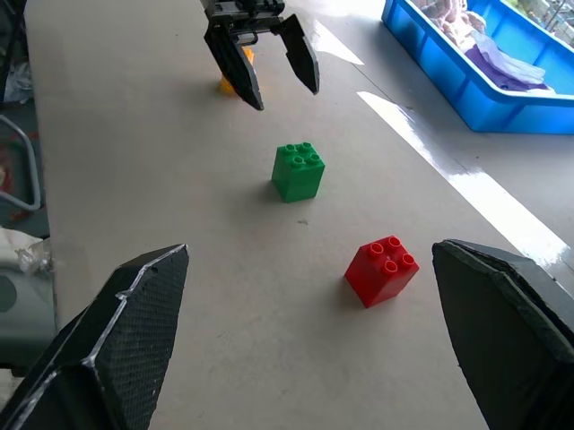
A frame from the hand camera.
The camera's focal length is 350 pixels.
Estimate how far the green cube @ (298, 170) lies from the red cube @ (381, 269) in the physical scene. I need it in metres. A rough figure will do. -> About 0.10 meters.
